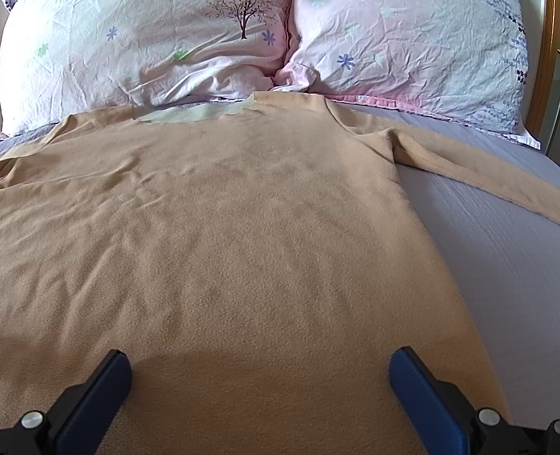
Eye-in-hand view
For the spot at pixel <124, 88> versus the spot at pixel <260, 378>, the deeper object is the spot at pixel <124, 88>.
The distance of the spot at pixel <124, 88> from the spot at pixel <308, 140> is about 311 millimeters.
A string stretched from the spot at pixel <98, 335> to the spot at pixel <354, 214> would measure 187 millimeters.
